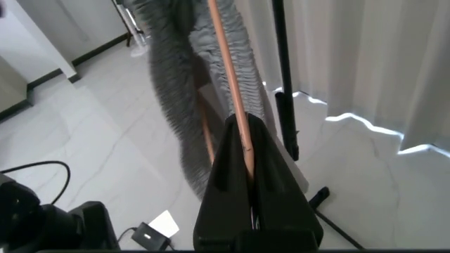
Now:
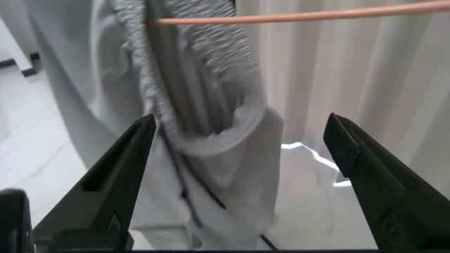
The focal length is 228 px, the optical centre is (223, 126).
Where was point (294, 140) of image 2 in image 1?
[342, 111]
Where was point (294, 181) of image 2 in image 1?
[348, 155]
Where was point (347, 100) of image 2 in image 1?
[406, 59]
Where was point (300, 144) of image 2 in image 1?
[349, 115]
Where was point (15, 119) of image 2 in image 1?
[72, 123]
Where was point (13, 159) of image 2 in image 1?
[78, 160]
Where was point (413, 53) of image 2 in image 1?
out of view
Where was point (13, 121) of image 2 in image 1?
[70, 126]
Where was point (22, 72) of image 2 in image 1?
[69, 79]
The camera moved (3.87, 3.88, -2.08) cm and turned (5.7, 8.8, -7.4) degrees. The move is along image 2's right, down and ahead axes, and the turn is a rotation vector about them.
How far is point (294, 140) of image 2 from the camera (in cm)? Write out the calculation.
Same point in image 1: (342, 111)
Lens distortion: small
Corrected for the turn = (342, 111) rotated by (-5.7, -8.8, 7.4) degrees = (300, 146)
Parallax in x = 300 - 294 = 6 px, too small to triangulate
Depth by eye ≈ 149.2 cm
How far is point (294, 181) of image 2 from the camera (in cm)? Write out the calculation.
Same point in image 1: (348, 155)
Lens distortion: small
Corrected for the turn = (348, 155) rotated by (-5.7, -8.8, 7.4) degrees = (302, 189)
Parallax in x = 302 - 294 = 8 px, too small to triangulate
Depth by eye ≈ 129.9 cm
